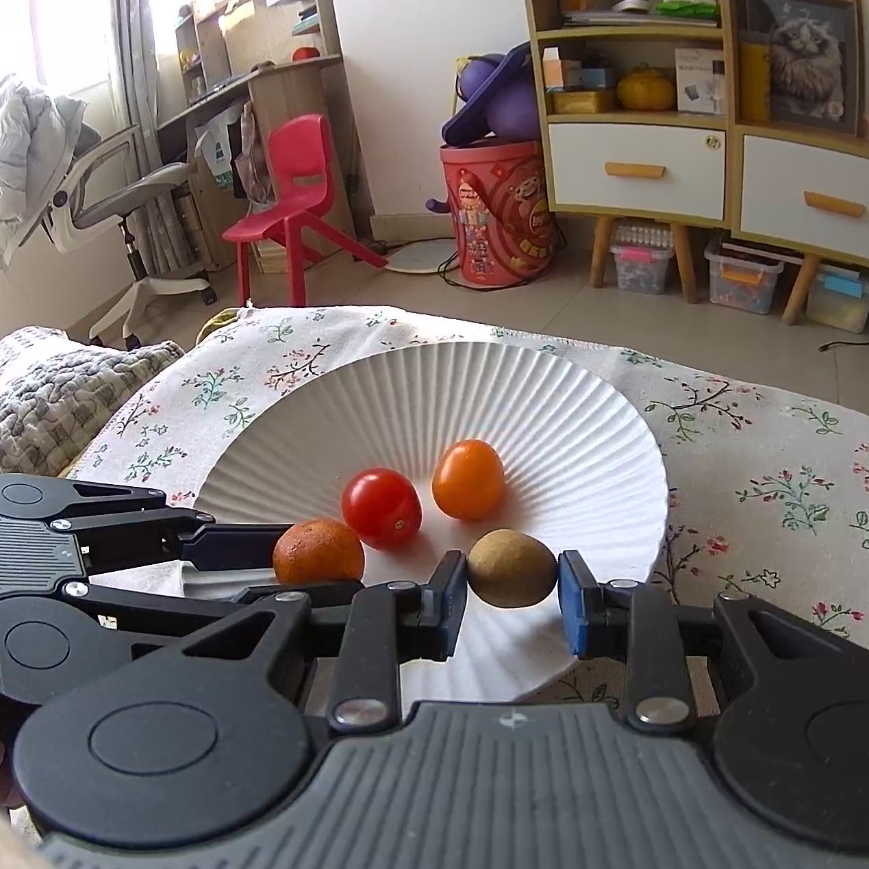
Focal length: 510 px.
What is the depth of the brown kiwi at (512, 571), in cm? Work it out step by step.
Physical span ≈ 2.2 cm
Edges: (512, 530), (512, 608)
Span in the image = 608 − 530 = 78 px
Distance = focal length × physical span / span in the image = 510 × 2.2 / 78 = 14.4 cm
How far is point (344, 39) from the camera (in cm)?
113.8
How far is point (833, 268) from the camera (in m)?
0.824
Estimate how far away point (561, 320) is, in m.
1.038
